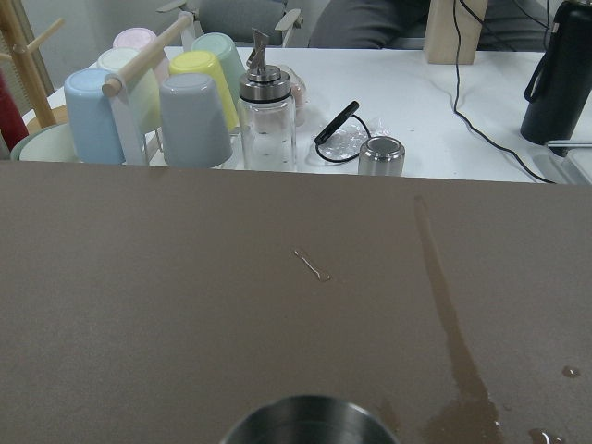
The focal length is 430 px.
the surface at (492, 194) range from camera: 37 cm
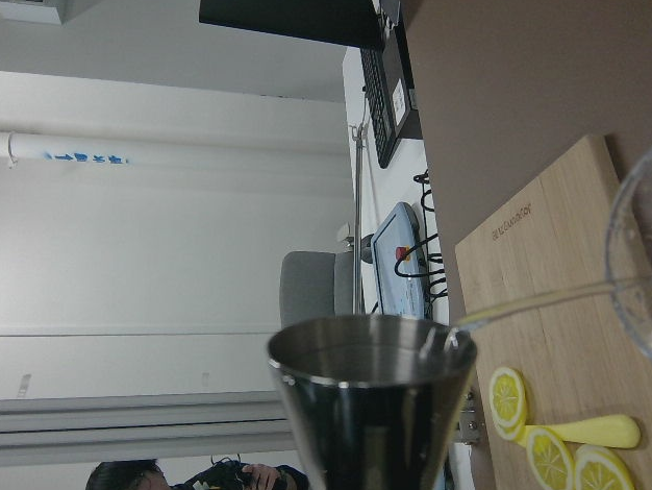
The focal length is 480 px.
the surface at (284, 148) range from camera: 257 cm
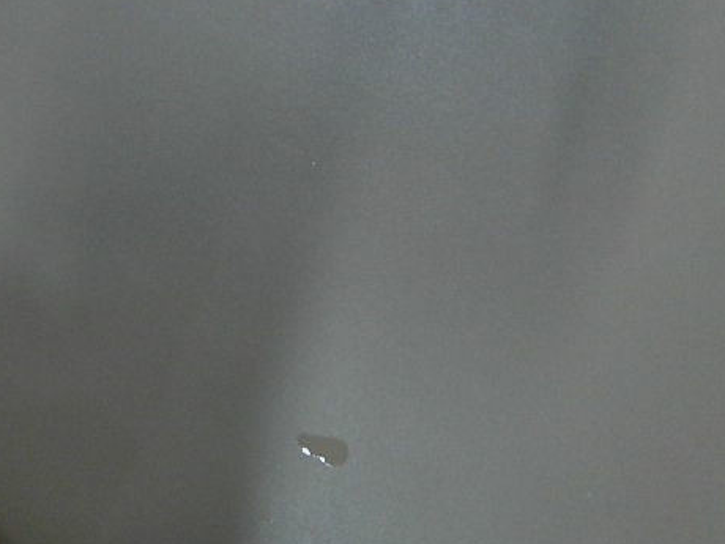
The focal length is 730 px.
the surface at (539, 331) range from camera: 30 cm
